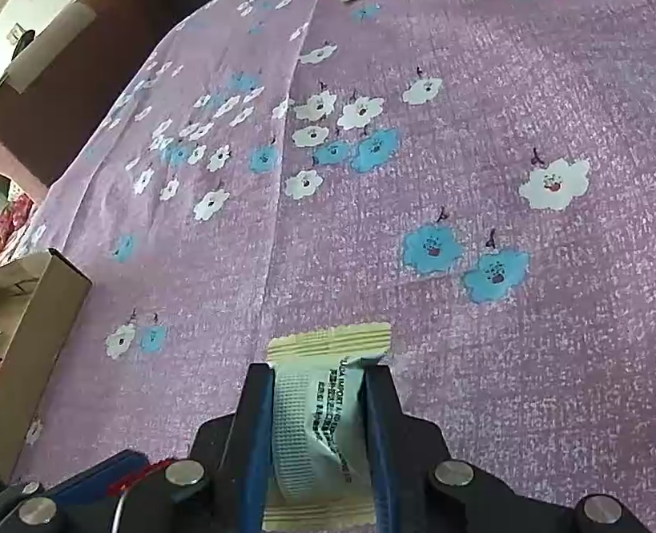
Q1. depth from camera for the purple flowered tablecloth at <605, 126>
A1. 15.3 cm

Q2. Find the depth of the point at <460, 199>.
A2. 17.8 cm

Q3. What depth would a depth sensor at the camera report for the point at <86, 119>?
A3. 135.6 cm

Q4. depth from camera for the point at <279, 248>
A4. 22.1 cm

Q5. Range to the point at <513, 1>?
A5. 23.0 cm

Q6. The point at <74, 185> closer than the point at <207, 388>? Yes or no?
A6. no

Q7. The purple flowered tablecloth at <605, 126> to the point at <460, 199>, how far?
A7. 6.2 cm

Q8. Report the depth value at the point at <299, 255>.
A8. 21.2 cm

